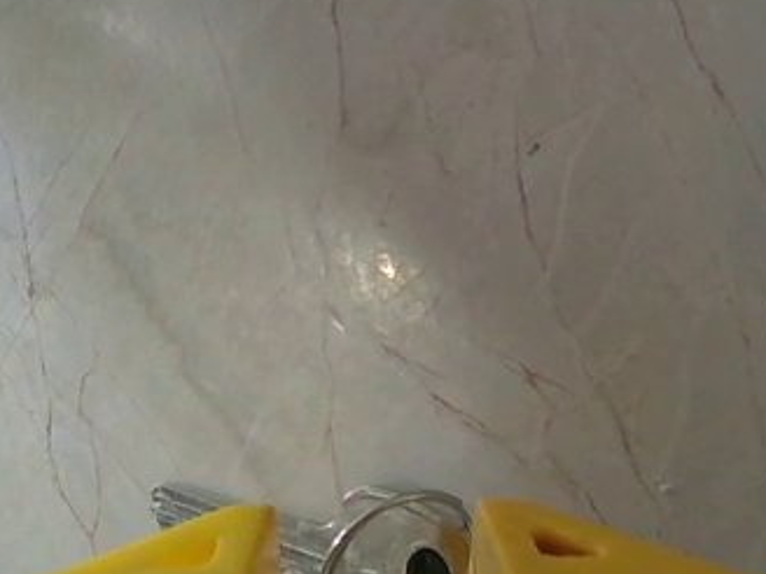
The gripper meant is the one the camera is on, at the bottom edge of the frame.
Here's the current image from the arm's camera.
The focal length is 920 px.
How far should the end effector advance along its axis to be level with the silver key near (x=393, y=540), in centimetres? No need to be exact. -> Close to 1 cm.
